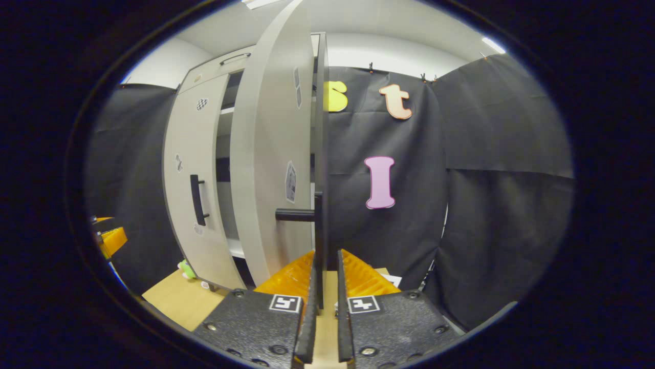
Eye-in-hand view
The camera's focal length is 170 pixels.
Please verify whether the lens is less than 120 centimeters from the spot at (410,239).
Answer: Yep.
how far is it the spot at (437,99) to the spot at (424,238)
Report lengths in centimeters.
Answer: Roughly 109 centimeters.
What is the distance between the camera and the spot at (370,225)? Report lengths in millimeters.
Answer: Roughly 924 millimeters.
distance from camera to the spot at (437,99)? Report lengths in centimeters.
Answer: Roughly 78 centimeters.
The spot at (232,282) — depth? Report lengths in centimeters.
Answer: Roughly 41 centimeters.
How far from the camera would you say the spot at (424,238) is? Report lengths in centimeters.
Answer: Roughly 92 centimeters.
